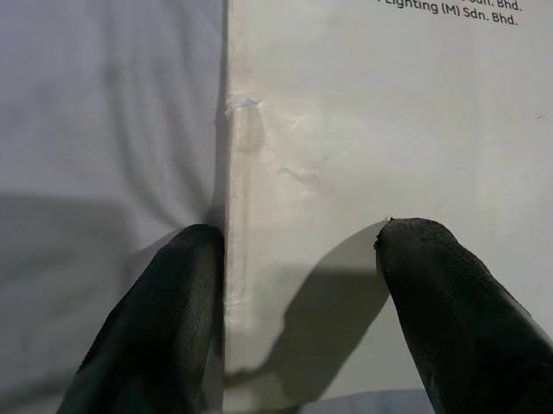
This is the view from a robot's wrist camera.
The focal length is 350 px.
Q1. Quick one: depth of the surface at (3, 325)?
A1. 3.5 inches, roughly.

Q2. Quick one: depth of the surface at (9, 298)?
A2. 3.6 inches, roughly.

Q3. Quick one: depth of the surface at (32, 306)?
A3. 3.6 inches, roughly.

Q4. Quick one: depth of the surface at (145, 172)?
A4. 4.0 inches, roughly.

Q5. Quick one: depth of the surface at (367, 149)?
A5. 4.2 inches, roughly.

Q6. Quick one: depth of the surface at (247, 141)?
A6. 3.9 inches, roughly.

